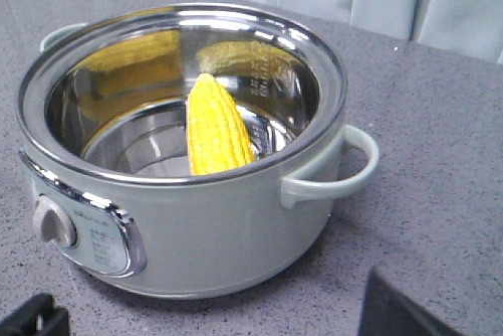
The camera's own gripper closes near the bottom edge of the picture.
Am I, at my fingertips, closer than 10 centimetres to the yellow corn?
no
